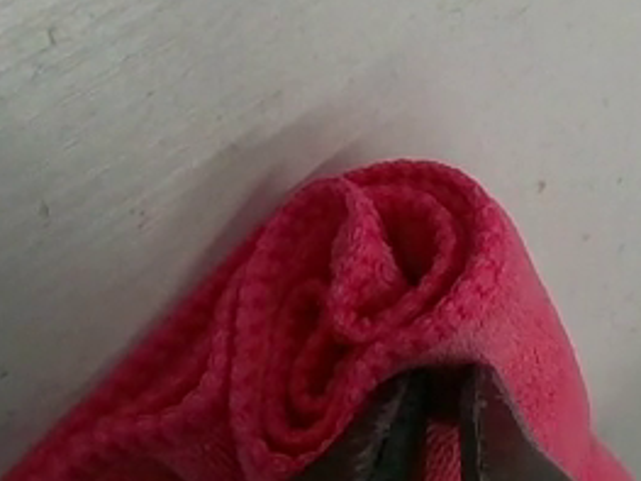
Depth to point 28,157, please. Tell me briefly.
About 125 mm.
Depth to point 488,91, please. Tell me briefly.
About 177 mm.
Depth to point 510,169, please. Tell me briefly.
About 190 mm.
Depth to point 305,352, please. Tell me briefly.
About 140 mm.
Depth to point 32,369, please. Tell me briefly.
About 136 mm.
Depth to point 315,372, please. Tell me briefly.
About 139 mm.
